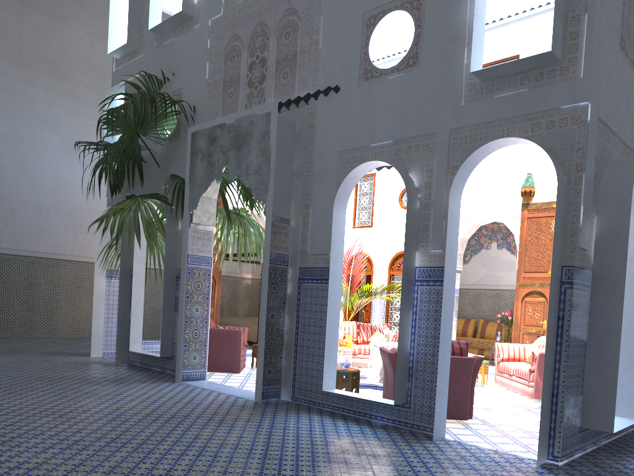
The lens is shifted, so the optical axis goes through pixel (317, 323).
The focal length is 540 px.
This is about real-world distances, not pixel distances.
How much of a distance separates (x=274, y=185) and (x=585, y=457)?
2955mm

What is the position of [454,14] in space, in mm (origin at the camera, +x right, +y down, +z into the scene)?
(890, -1995, 3504)

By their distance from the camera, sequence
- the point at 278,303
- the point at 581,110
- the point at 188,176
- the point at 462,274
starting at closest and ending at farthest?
the point at 581,110 → the point at 278,303 → the point at 188,176 → the point at 462,274

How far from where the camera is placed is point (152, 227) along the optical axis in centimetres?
566

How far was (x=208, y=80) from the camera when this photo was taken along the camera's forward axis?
17.6ft

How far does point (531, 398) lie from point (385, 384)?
7.07ft

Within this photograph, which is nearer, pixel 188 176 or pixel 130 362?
pixel 188 176

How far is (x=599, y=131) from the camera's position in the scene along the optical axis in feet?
10.3

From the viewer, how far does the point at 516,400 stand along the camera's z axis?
5.84 m

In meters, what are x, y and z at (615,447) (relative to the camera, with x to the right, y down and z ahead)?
(1.93, 0.80, 3.51)

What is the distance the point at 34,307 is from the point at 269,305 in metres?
6.16

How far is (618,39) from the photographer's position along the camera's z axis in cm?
326

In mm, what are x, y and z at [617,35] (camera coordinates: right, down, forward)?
(1794, -1722, 3237)

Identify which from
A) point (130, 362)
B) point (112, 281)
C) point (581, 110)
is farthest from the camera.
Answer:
point (112, 281)

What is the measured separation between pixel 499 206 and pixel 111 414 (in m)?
6.54

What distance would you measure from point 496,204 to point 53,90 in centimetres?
733

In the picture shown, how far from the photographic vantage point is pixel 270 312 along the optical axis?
443 centimetres

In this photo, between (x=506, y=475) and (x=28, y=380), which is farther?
(x=28, y=380)

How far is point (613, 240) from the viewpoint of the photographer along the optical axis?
313 cm

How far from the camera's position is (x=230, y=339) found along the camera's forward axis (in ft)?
21.3

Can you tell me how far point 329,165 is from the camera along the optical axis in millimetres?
4229

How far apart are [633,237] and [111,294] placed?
19.0ft

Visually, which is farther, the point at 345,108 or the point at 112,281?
the point at 112,281
